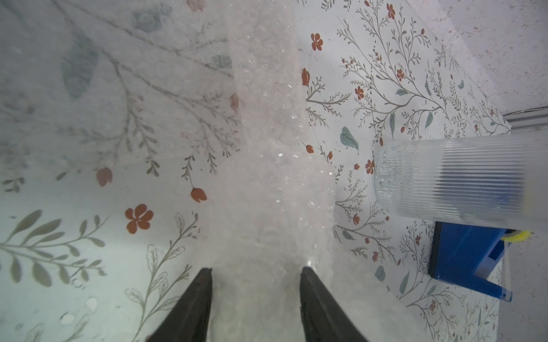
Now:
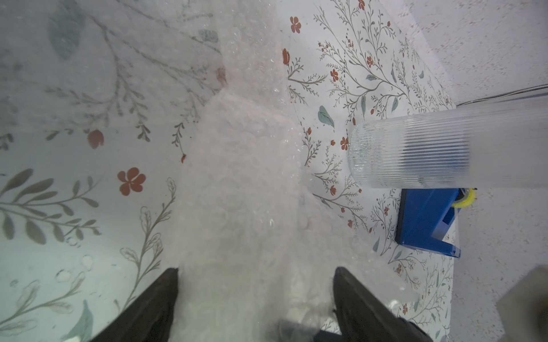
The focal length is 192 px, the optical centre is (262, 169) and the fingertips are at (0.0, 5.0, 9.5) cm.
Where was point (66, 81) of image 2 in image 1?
[76, 120]
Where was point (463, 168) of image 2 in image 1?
[515, 205]
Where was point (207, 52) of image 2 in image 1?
[221, 78]
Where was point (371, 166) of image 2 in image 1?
[401, 193]
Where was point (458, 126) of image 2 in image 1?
[508, 155]
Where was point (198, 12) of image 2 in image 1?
[212, 38]
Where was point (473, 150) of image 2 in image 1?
[528, 185]
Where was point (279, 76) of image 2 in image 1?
[297, 102]
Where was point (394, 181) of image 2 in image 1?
[428, 213]
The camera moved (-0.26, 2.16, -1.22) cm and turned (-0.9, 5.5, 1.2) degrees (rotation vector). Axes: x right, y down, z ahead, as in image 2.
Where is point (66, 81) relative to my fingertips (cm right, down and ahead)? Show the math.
Match in image 1: (76, 120)
Lens distortion: small
With the camera's turn undone = (76, 120) rotated by (0.9, -5.5, -1.2) degrees = (34, 116)
Disparity in y = 116 − 81 = 35 px
Pixels from centre = 116 − 169 = -53 px
Depth = (focal length × move down − pixels from centre × move ahead) ÷ disparity = (192 × 2.16 − (-53) × (-1.22)) ÷ 35 = (414.72 − 64.66) ÷ 35 = 350.06 ÷ 35 = 10.0 cm
Right of the camera ≈ -10.3 cm
Down from the camera ≈ -4.3 cm
From the fingertips = (right, down, depth) − fingertips = (-10.3, -4.3, 10.0) − (0.0, 5.0, 9.5) = (-10.3, -9.3, 0.5) cm
Would closing now pinch that exact spot? no
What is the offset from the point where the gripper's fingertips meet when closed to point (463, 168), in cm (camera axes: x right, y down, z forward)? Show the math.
Match in image 1: (515, 205)
Lens distortion: small
With the camera's turn undone = (515, 205) rotated by (0.9, -5.5, -1.2) degrees = (470, 194)
Disparity in y = 194 − 168 = 26 px
Pixels from centre = 194 − 169 = 25 px
Depth = (focal length × move down − pixels from centre × move ahead) ÷ disparity = (192 × 2.16 − 25 × (-1.22)) ÷ 26 = (414.72 − (-30.5)) ÷ 26 = 445.22 ÷ 26 = 17.1 cm
Right of the camera = (x − centre x) × depth ÷ focal length = (463 − 262) × 17.1 ÷ 192 = 17.9 cm
Down from the camera = (y − centre y) × depth ÷ focal length = (168 − 169) × 17.1 ÷ 192 = -0.1 cm
From the fingertips = (right, down, depth) − fingertips = (17.9, -0.1, 17.1) − (0.0, 5.0, 9.5) = (17.9, -5.1, 7.6) cm
Would closing now pinch that exact spot? no
